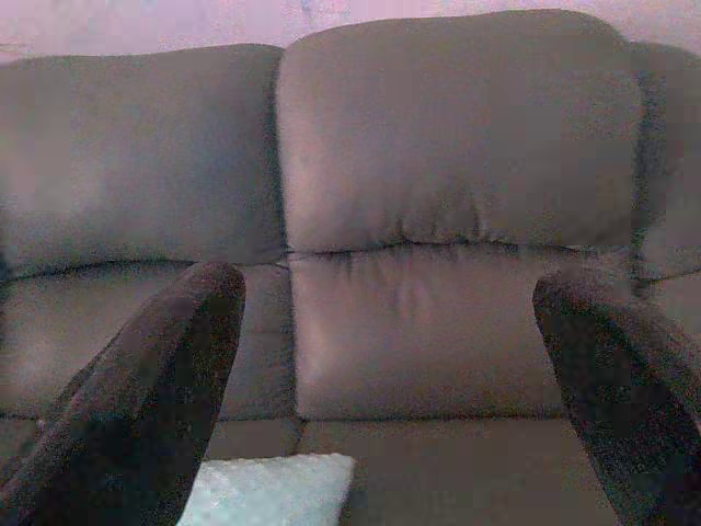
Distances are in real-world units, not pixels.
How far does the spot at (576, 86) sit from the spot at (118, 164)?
0.687 m

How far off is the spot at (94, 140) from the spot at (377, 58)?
0.446 m

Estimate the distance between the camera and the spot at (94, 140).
0.677 m

